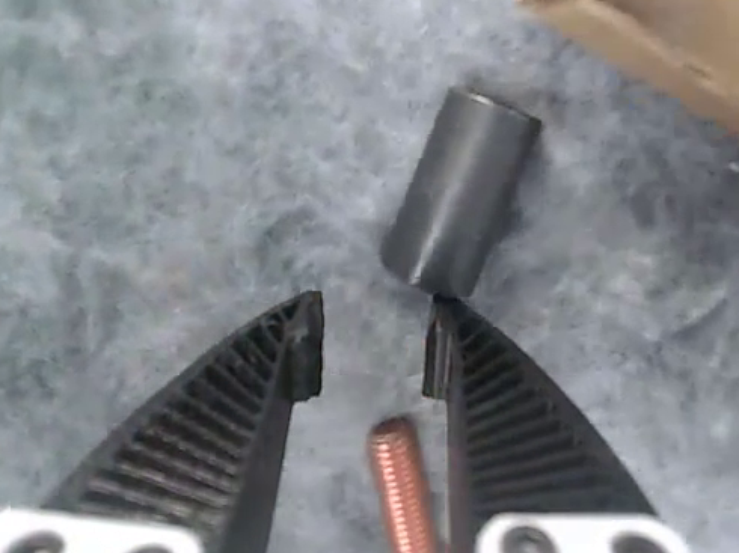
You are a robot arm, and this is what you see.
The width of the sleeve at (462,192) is 0.8 inches.
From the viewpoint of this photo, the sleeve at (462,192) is 5.1 inches away.
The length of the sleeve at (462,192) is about 1.6 inches.
